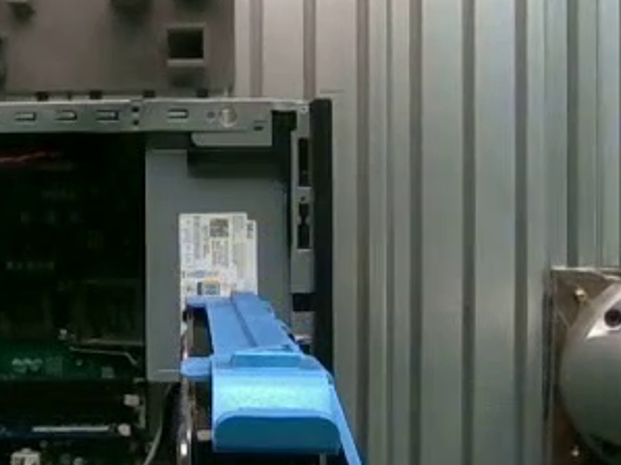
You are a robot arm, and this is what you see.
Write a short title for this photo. Open computer case with blue plastic part
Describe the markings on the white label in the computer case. It has small printed text and square code-like markings.
which is nearer, the spot at <300, 339> or the point at pixel <266, 463> point at pixel <266, 463>
Is it the case that the spot at <275, 239> lies farther from the camera than the spot at <376, 302>? no
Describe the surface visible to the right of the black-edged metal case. It is a grey, metallic-looking surface with long parallel ridges and grooves.
